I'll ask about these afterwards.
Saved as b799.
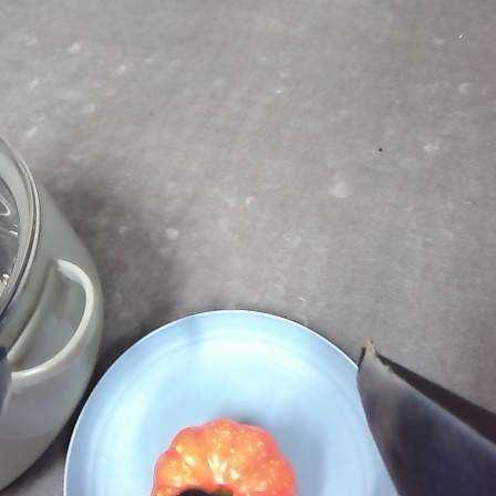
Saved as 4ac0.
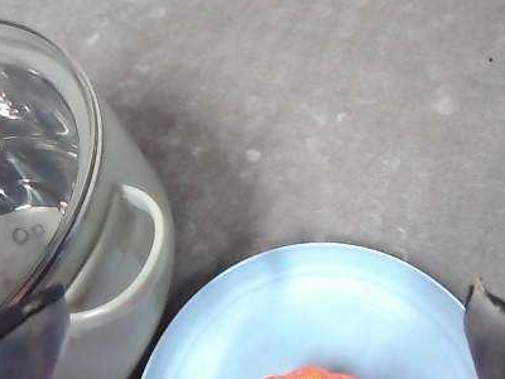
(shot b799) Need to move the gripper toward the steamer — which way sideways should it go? Left
